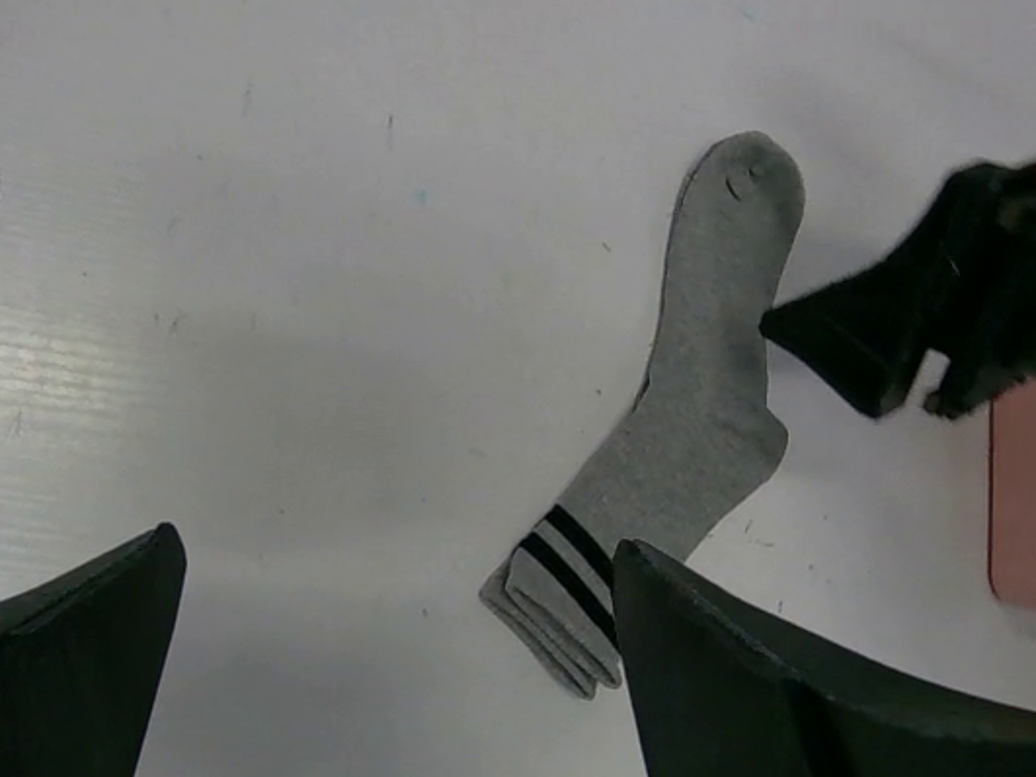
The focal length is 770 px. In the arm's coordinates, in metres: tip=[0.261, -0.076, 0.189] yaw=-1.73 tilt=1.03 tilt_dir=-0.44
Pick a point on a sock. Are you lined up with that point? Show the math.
Sock: pixel (699, 442)
Where the gripper would land if lowered vertically: (227, 536)
Error right in the image ≈ 0.250 m
Error up in the image ≈ 0.052 m
Image right, in the arm's axes = (cos(yaw), sin(yaw)) = (cos(-1.73), sin(-1.73)) = (-0.159, -0.987)
Image up, in the arm's axes = (-sin(yaw), cos(yaw)) = (0.987, -0.159)
Move = error right × image right + error up × image up = 0.250 × (-0.159, -0.987) + 0.052 × (0.987, -0.159) = (0.012, -0.255) m
New position = tip + move = (0.261, -0.076) + (0.012, -0.255) = (0.273, -0.331) m
Length of the move = √(0.012² + (-0.255)²) = 0.255 m
Lined up (within 0.02 m)? 0.255 ≥ 0.02, so no
